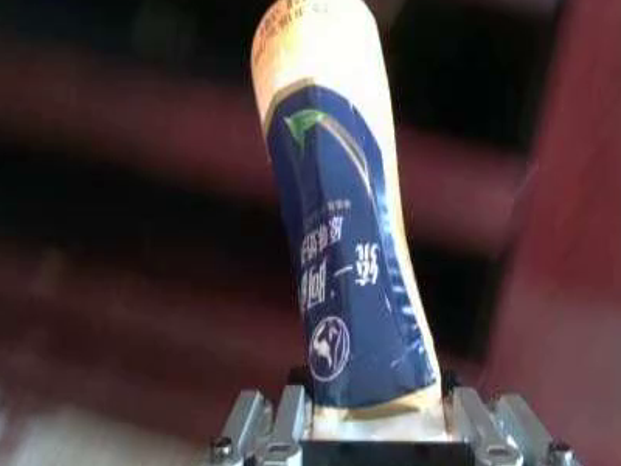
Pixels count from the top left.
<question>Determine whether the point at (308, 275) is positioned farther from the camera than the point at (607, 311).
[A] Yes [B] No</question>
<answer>B</answer>
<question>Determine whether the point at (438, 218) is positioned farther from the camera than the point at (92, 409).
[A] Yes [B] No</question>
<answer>B</answer>
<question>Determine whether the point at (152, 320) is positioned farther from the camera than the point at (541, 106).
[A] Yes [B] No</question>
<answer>A</answer>
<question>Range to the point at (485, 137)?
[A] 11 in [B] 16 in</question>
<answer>B</answer>
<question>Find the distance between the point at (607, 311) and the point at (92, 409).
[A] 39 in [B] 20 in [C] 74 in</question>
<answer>B</answer>
